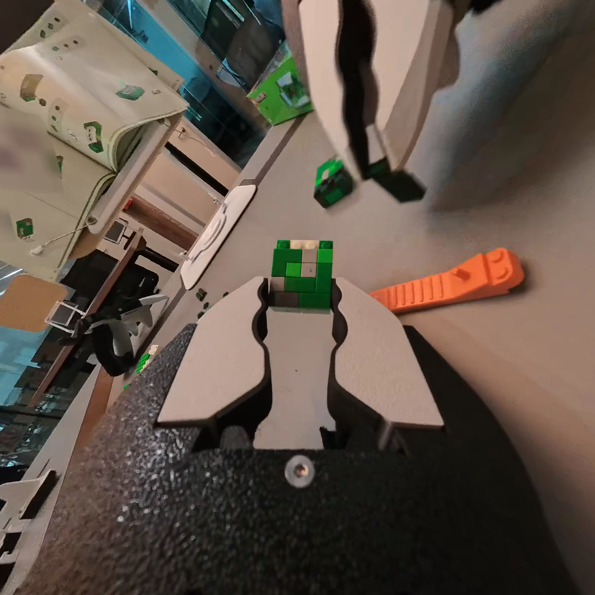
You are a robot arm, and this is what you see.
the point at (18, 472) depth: 240 cm
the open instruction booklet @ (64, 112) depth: 33 cm
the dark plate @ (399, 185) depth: 14 cm
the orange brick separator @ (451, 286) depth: 12 cm
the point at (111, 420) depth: 6 cm
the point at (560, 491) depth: 7 cm
